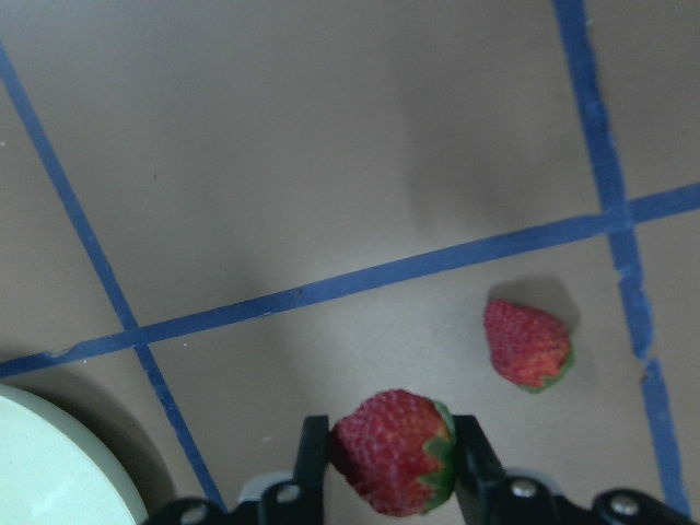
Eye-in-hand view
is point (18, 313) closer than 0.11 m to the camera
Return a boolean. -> False
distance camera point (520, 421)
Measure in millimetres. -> Roughly 232 mm.
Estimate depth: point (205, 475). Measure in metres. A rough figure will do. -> 0.29 m from the camera.
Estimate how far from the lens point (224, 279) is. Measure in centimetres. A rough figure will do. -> About 24 cm.
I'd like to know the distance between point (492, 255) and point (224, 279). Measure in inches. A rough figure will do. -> Best guess: 5 in.
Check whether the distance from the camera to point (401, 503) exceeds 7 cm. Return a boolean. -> True
